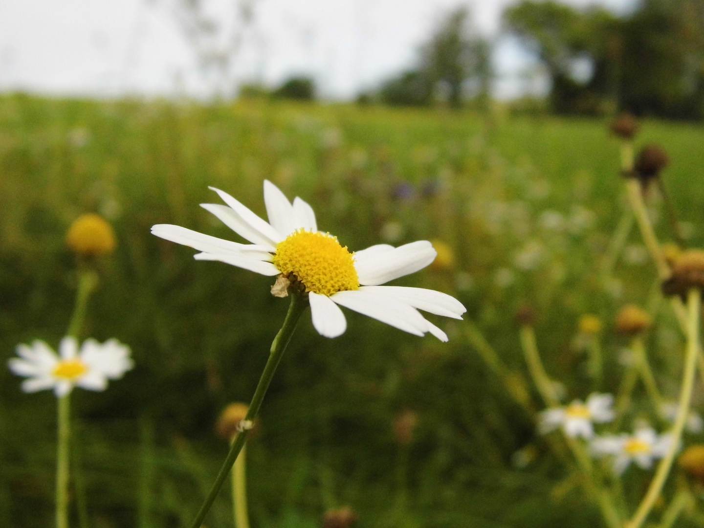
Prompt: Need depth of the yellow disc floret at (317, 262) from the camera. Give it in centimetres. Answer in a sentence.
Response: The z-distance from the camera to the yellow disc floret at (317, 262) is 11.4 centimetres.

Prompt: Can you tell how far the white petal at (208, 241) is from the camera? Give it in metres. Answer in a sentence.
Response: Looking through the camera, the white petal at (208, 241) is about 0.110 metres away.

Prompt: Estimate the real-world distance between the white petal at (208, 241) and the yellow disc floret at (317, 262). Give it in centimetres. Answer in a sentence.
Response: The 3D distance between the white petal at (208, 241) and the yellow disc floret at (317, 262) comes to 1.4 centimetres.

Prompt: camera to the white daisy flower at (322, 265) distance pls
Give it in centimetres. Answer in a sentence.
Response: In camera coordinates, the white daisy flower at (322, 265) has a depth of 11.5 centimetres.

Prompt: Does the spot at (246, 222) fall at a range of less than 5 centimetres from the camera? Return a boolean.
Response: false

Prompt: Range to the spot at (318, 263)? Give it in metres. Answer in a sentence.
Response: Looking through the camera, the spot at (318, 263) is about 0.114 metres away.

